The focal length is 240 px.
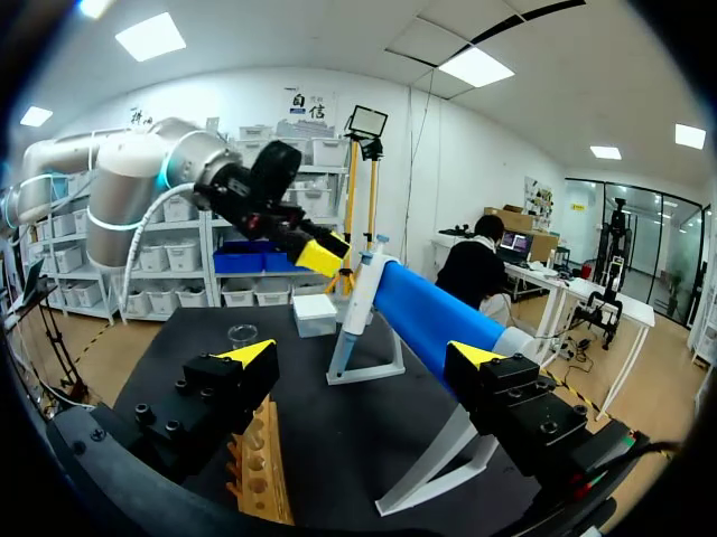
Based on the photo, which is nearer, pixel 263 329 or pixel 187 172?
pixel 187 172

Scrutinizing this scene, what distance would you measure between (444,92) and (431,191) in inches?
53.62

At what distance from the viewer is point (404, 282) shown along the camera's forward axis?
272mm

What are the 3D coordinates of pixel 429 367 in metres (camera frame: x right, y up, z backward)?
(0.061, -0.097, -0.195)

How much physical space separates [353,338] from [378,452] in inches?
7.49

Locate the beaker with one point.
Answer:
(241, 331)

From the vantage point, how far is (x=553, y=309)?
1274 mm

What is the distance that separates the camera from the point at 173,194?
0.636 ft

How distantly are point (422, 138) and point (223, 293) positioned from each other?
106.24 inches

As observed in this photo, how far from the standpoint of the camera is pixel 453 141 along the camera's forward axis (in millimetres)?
2645

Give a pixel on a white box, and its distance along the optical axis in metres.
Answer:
[315,314], 0.581 metres

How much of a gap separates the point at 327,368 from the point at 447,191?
9.246ft

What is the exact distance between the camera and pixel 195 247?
5.239 feet

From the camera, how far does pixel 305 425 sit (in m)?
0.312

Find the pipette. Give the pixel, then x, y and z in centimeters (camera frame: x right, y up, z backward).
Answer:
[356, 300], at (-0.9, -5.3, -32.1)

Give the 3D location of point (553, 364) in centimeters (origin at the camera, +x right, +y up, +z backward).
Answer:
(163.5, -88.4, -138.5)

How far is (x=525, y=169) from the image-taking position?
10.510ft

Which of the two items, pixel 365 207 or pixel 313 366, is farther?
pixel 365 207

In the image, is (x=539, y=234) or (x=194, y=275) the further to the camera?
(x=539, y=234)

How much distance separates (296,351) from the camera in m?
0.519
